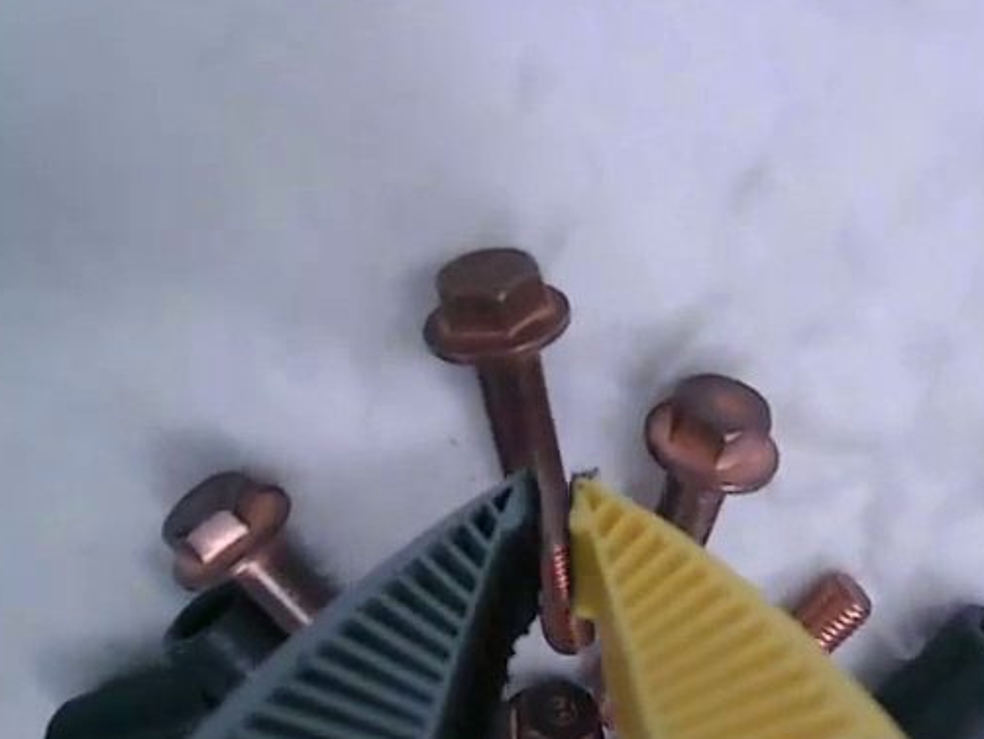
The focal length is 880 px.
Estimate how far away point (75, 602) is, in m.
0.174
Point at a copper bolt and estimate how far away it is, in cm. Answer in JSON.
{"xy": [222, 533], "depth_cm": 14.6}
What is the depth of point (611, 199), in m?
0.132
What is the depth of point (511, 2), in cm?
12.0
